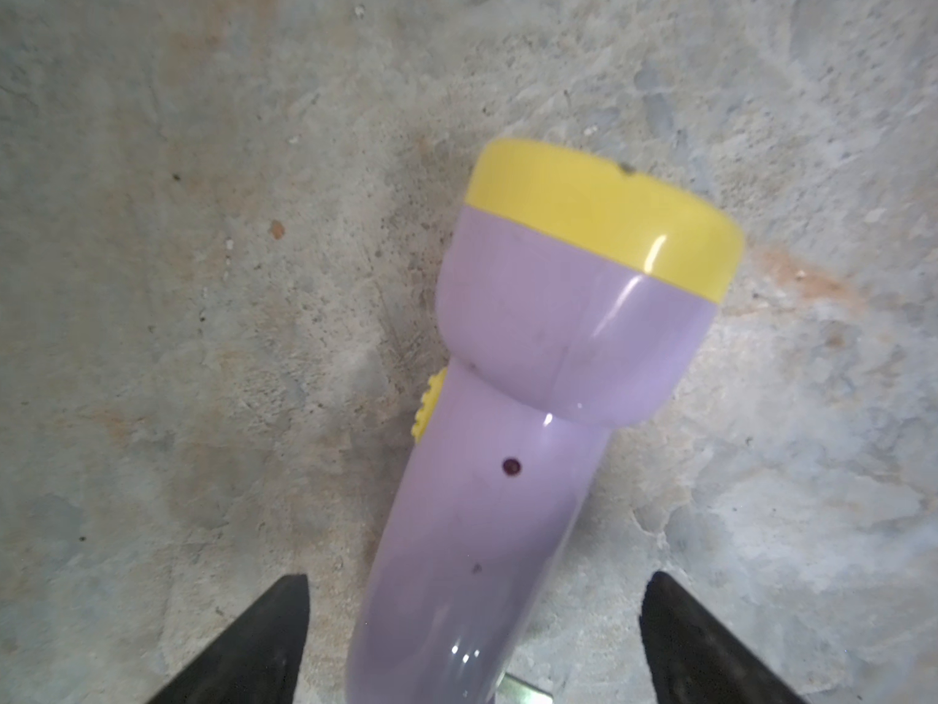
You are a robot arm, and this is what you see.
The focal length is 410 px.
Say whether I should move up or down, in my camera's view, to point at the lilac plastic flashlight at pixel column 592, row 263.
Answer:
up
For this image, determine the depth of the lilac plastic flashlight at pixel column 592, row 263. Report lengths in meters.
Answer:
approx. 0.059m
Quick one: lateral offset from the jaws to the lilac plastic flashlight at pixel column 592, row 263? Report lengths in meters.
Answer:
right: 0.017m
